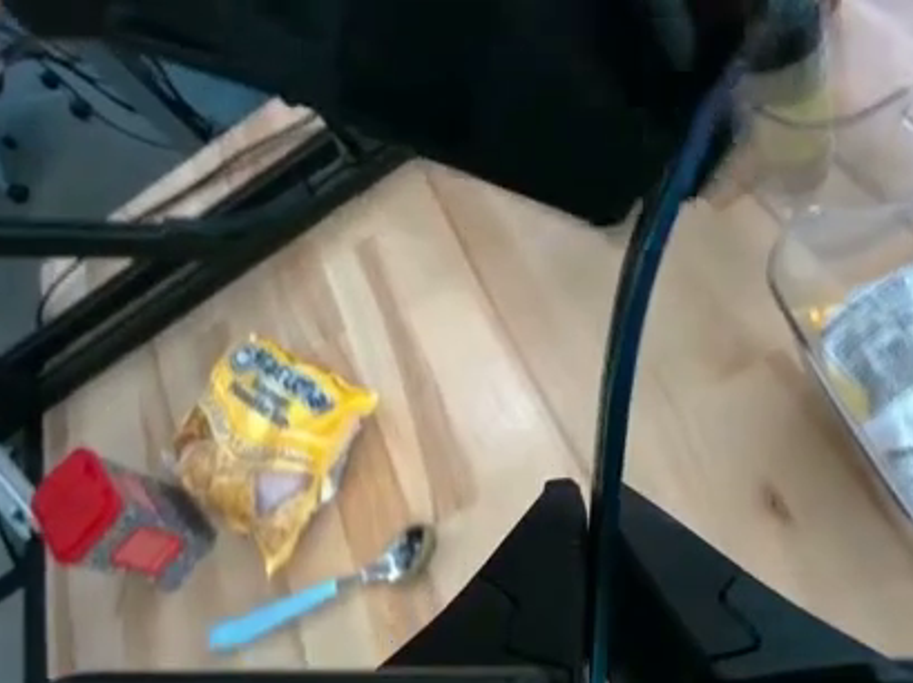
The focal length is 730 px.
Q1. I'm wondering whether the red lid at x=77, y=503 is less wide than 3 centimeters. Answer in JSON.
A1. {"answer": false}

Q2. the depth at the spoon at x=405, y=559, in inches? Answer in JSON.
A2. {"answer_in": 15.5}

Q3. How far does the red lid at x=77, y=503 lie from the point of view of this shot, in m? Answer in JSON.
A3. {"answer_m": 0.405}

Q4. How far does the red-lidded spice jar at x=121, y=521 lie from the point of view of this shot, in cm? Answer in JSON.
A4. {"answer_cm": 40.2}

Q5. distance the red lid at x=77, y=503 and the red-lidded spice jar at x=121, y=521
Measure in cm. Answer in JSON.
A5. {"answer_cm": 2.9}

